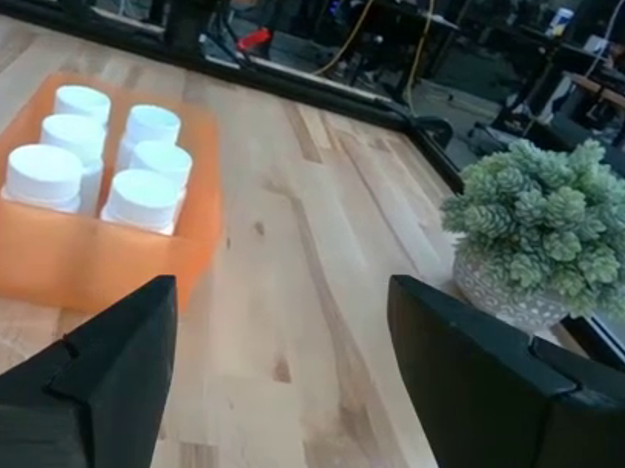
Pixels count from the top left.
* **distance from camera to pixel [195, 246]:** 0.252 metres
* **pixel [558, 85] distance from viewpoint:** 3.592 metres
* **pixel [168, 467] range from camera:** 0.218 metres
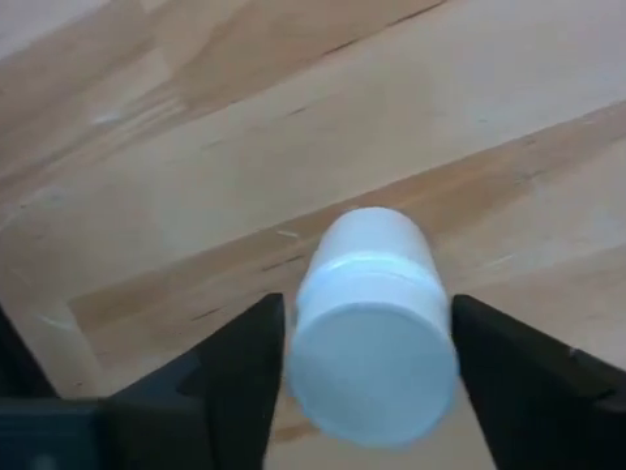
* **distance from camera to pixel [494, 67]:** 0.147 metres
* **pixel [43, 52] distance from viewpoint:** 0.165 metres
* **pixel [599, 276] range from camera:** 0.171 metres
